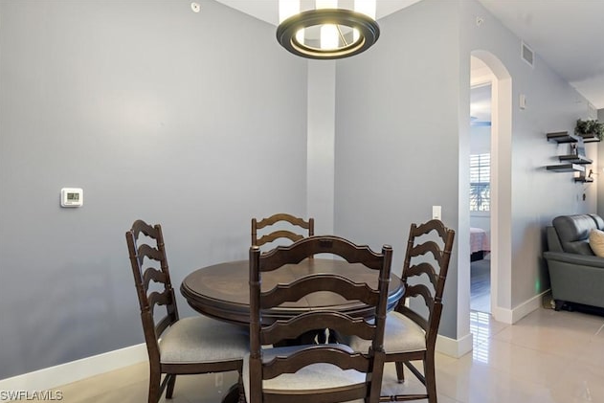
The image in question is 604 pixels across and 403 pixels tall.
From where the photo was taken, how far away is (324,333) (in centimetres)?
204

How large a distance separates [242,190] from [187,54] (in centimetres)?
112

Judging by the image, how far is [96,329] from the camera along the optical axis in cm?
217

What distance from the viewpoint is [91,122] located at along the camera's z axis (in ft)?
7.00

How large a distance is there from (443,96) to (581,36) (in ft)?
6.14

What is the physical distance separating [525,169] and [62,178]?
3.93 meters

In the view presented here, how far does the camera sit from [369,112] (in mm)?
3064

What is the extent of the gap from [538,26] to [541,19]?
0.12 meters

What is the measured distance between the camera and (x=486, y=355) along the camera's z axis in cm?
246

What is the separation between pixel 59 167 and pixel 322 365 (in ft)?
6.14

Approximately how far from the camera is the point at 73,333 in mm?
2086

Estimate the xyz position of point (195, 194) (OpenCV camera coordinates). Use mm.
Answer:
(-813, -51, 2597)

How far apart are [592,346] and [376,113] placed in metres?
2.51

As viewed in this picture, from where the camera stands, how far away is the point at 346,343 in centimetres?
168

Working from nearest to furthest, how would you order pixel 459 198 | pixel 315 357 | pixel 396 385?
pixel 315 357
pixel 396 385
pixel 459 198

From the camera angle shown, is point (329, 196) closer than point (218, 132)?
No

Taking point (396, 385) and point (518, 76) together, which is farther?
point (518, 76)

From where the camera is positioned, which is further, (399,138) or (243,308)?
(399,138)

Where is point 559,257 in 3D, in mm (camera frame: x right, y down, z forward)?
(2648, 571, 3476)

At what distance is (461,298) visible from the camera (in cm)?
249

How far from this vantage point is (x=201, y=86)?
2627mm

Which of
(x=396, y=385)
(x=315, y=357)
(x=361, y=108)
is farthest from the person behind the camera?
(x=361, y=108)

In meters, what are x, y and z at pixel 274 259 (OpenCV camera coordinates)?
(-0.09, 0.18, 1.05)
